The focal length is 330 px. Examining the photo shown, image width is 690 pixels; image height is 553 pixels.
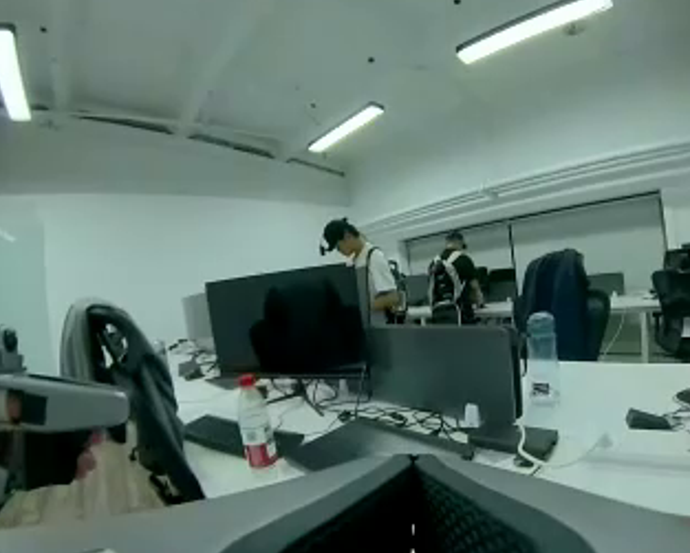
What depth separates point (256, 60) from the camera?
10.015ft

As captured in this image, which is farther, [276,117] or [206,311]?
[276,117]

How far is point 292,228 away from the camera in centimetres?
478.5

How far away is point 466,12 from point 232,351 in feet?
10.156

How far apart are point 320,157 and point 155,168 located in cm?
241.4

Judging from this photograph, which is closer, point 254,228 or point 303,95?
point 303,95

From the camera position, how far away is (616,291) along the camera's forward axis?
2.599 meters

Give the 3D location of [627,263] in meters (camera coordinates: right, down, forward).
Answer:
(2.823, -0.172, 2.606)

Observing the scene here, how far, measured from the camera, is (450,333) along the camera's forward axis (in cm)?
77.5

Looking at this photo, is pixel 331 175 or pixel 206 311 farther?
pixel 331 175

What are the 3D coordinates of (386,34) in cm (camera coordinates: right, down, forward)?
(29.7, -223.6, 268.9)

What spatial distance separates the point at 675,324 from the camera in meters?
1.680

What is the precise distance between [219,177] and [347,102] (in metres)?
1.892

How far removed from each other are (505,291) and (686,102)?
9.050 ft

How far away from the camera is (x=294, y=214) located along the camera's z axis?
4837mm

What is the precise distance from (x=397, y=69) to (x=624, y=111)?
229.0cm

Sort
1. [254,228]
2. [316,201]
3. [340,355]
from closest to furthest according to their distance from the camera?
[340,355], [254,228], [316,201]

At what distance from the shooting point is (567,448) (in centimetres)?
51.8

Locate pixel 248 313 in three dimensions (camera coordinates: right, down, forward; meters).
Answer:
(-0.336, 0.126, 1.150)

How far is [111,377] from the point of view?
665 millimetres

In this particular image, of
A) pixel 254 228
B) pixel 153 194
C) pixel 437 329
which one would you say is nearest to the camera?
pixel 437 329

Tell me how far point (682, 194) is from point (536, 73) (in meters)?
1.951

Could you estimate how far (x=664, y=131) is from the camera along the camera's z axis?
1.920m
